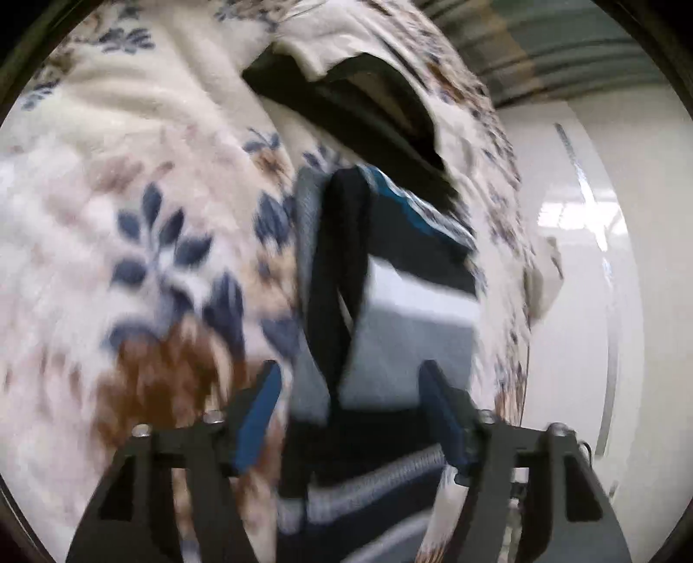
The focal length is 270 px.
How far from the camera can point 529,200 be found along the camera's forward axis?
0.814 m

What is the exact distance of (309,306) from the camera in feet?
0.619

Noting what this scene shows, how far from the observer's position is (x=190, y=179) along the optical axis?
0.458 ft

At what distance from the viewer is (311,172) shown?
0.674 feet

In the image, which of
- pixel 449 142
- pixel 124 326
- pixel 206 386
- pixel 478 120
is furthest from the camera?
pixel 478 120

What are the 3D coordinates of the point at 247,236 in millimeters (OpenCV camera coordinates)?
(-68, -40, 168)

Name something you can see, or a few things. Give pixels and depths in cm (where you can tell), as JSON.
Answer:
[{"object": "floral fleece blanket", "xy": [143, 217], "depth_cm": 11.9}, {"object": "small striped garment", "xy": [416, 334]}, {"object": "pale floor", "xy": [585, 303]}]

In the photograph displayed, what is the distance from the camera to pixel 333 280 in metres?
0.195

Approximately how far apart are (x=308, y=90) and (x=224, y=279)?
18.4cm

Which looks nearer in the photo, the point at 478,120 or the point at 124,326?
the point at 124,326

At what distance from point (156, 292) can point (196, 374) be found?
0.178 feet

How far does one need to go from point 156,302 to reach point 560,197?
1.181m

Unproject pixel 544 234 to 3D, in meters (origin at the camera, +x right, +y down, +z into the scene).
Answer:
(0.719, -0.225, 0.755)

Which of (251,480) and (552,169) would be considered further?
(552,169)

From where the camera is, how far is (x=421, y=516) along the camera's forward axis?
0.741 ft

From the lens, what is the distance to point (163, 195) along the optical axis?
0.127 metres

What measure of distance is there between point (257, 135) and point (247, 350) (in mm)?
164

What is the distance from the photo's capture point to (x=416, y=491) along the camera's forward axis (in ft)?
0.716
